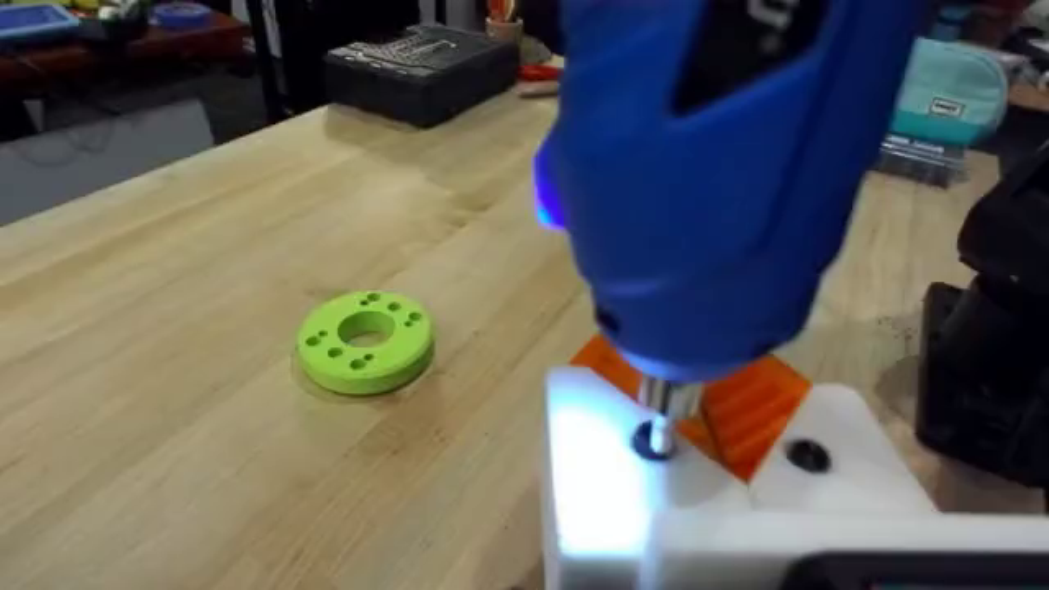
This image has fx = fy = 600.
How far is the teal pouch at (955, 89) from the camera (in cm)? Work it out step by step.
Actual size ~ 10.9 cm
Edge pixels: (942, 143), (967, 46)
Size in the image = sqrt((967 - 942)**2 + (143 - 46)**2) = 100 px
Distance from the camera = focal length * actual size / size in the image = 600 * 10.9 / 100 = 65.4 cm
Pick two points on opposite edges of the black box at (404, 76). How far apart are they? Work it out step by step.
Actual size ~ 25.8 cm
Edge pixels: (326, 76), (515, 76)
Size in the image = 515 - 326 = 189 px
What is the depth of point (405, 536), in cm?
30.9
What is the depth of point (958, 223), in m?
0.61
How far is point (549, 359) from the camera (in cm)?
41.9
